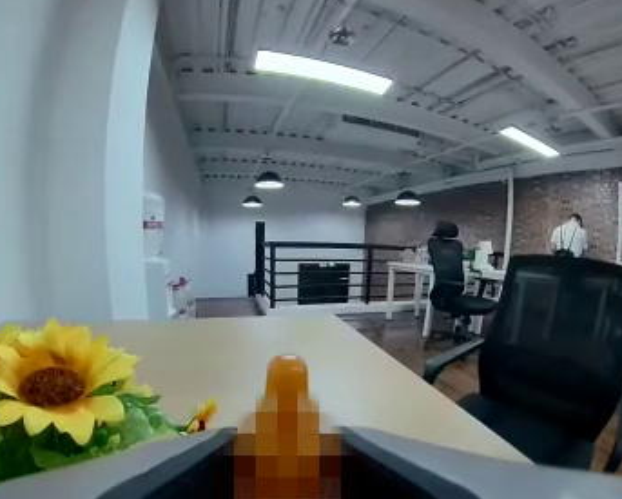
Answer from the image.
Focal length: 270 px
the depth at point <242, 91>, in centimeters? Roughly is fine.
300
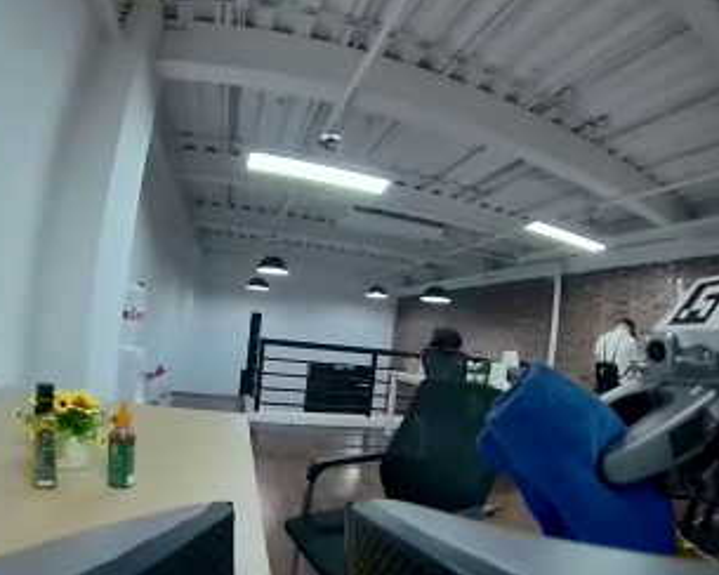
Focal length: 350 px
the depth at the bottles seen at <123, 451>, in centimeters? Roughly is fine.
52
